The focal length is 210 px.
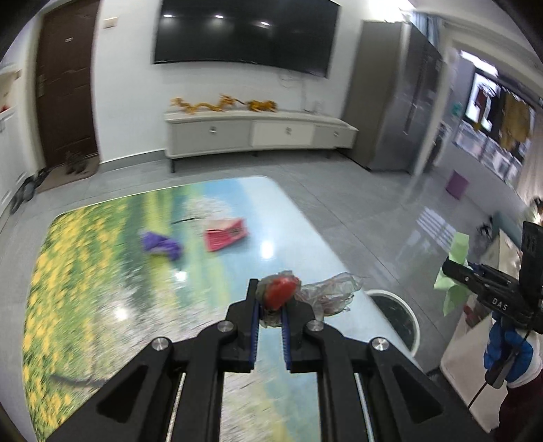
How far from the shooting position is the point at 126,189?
1207mm

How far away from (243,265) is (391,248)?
112.8cm

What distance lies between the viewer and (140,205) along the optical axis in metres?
0.388

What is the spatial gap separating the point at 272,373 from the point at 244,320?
17.4 cm

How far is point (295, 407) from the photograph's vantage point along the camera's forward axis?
0.167 metres

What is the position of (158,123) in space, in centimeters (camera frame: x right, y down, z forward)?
(-89.1, -78.3, 139.1)

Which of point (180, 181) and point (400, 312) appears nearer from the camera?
point (400, 312)

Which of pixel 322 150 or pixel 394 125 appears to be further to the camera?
pixel 322 150

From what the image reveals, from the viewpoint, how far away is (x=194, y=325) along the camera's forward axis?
231 millimetres

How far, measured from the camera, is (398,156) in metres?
2.127

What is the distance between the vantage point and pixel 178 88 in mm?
1291

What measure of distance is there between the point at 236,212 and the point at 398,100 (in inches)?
83.04

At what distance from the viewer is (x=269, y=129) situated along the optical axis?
160.1 cm

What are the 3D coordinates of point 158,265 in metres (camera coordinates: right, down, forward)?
(-0.174, 0.067, 0.289)

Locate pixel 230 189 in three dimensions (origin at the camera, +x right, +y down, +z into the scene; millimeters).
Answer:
(-92, -71, 472)

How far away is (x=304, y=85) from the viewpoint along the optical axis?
1.737 meters

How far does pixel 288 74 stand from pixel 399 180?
1651 millimetres

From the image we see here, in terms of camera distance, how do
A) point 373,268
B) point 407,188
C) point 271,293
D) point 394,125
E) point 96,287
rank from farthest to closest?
point 407,188, point 394,125, point 373,268, point 96,287, point 271,293

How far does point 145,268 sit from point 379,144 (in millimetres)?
2214

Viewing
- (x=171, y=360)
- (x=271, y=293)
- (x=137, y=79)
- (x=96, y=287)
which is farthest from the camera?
(x=137, y=79)

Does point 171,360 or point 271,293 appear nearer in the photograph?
point 171,360

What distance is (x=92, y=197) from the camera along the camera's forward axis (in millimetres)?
1097

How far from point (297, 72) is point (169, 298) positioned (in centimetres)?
205.1
